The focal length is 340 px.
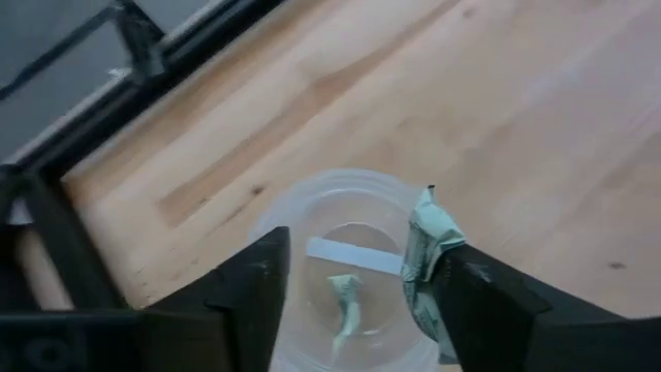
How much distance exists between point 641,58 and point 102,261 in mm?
397

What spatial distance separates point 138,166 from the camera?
25.7 cm

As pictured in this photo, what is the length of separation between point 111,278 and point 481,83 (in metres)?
0.295

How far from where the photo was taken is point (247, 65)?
0.266m

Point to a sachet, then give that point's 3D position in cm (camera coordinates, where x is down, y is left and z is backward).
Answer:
(427,258), at (2.1, -2.9, -10.2)

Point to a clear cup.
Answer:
(346, 271)

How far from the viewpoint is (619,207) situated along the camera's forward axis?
20.0 centimetres

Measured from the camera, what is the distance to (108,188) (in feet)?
0.841

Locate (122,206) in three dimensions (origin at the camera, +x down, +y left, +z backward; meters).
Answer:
(0.013, 0.159, -0.250)

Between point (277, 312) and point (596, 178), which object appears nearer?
point (277, 312)

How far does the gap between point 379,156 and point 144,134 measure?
0.611 feet

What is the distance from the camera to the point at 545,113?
0.220m

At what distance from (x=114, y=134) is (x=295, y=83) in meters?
0.153

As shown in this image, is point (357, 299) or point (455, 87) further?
point (455, 87)

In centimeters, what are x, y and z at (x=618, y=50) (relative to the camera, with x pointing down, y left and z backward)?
(-9.4, -19.2, -22.3)

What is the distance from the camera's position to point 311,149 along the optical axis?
9.43 inches

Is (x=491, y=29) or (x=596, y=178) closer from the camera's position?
(x=596, y=178)

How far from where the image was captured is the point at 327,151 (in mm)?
237

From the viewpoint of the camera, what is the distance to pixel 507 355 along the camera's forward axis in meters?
0.066
